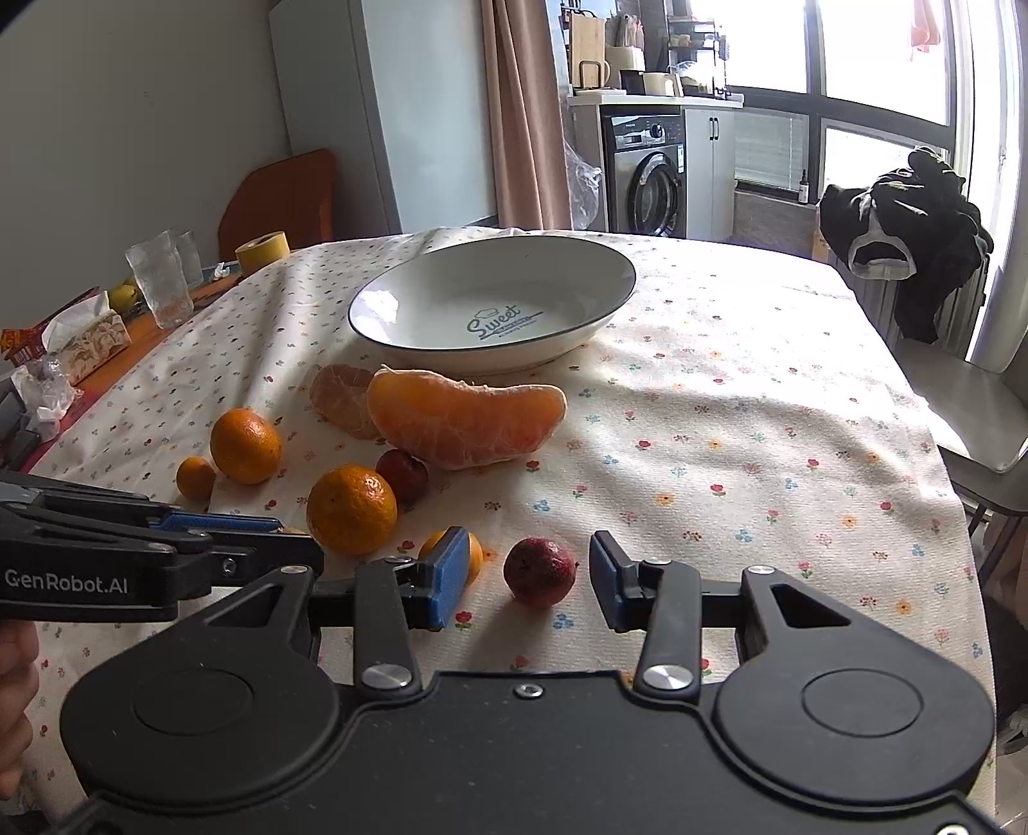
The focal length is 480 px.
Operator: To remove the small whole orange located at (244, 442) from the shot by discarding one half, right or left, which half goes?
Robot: left
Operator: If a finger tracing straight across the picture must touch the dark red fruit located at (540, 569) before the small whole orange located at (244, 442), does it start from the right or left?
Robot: right
